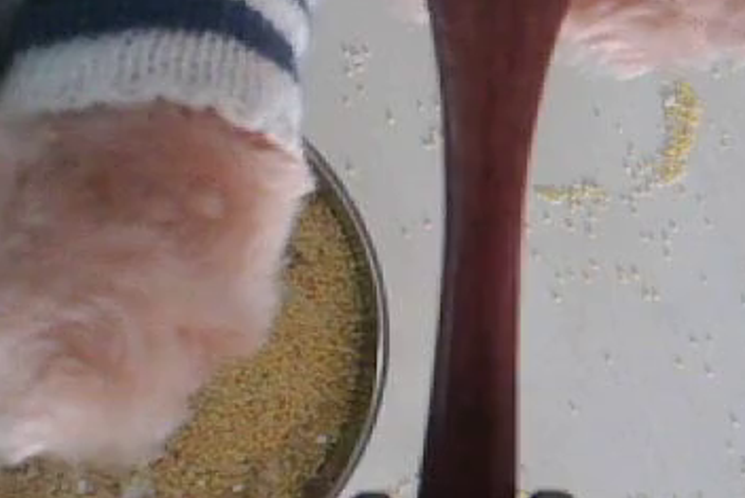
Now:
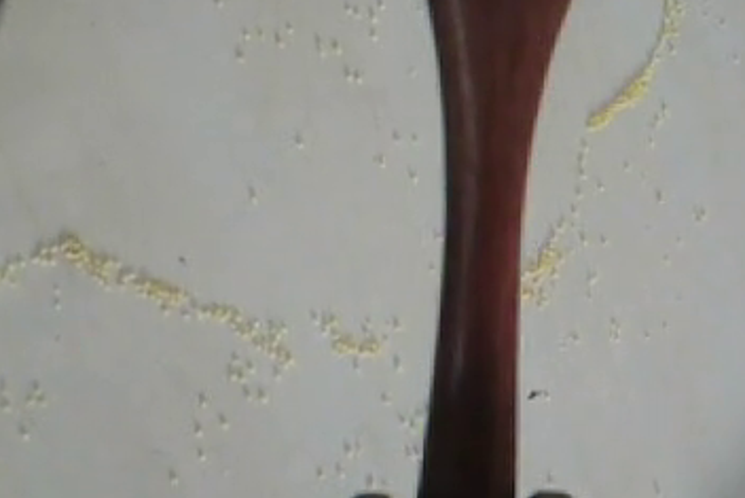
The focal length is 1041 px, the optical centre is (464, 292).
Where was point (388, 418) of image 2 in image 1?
out of view
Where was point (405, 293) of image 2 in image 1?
[707, 472]
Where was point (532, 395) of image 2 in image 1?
out of view
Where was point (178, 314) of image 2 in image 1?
out of view
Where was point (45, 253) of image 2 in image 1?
hidden
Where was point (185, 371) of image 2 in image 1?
out of view
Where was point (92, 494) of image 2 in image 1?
out of view
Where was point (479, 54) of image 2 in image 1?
moved
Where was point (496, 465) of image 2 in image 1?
on the gripper
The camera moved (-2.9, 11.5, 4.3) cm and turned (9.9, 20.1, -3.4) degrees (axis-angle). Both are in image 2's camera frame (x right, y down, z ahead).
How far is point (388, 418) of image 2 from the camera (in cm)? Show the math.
In image 1: out of view, so can't triangulate
Estimated depth ~ 27.6 cm
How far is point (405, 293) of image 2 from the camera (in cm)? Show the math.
In image 1: (707, 472)
Lens distortion: small
Without the rotation = (707, 472) rotated by (-9.9, -20.1, 3.4) degrees = (322, 665)
Shift in y = 665 - 293 = 372 px
Pixels from centre = 665 - 292 = 373 px
Depth = (focal length * move down - pixels from centre * move ahead) / shift = (1041 * 11.5 - 373 * 4.3) / 372 = (11971.5 - 1603.9) / 372 = 10367.6 / 372 = 27.9 cm
